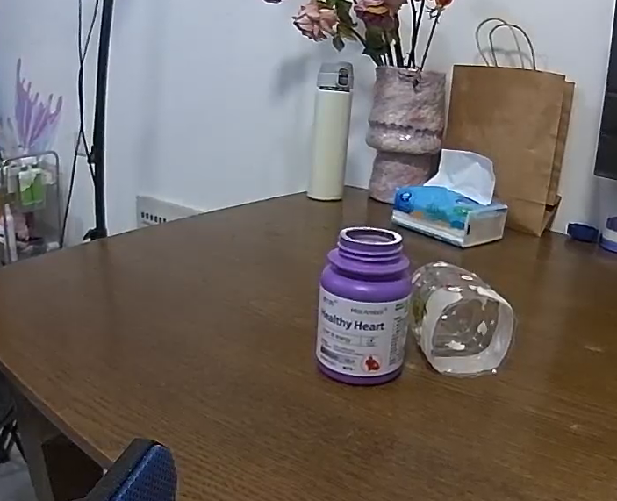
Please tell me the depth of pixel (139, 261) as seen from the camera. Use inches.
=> Roughly 22.8 inches
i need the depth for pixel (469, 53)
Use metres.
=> Roughly 0.883 metres
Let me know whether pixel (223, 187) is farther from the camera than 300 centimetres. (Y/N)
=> N
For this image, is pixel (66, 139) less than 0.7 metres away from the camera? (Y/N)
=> N
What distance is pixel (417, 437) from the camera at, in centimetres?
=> Roughly 30.6 centimetres
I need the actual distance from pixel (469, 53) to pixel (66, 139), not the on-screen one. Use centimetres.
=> Roughly 148.9 centimetres
